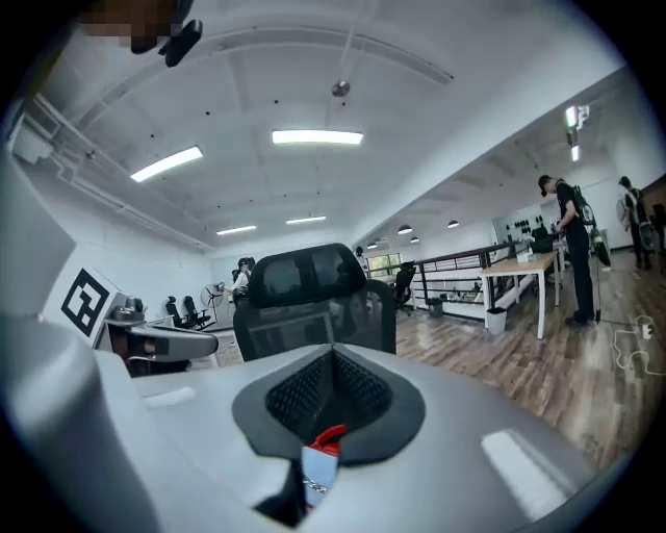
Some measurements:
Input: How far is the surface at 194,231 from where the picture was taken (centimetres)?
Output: 274.6
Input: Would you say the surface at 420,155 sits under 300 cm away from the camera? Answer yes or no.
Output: Yes.
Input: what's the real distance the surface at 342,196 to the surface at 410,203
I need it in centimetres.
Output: 200.0
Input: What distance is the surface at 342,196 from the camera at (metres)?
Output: 3.570
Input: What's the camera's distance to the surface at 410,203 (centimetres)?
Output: 196.6
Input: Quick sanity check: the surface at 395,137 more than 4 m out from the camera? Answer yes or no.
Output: No.
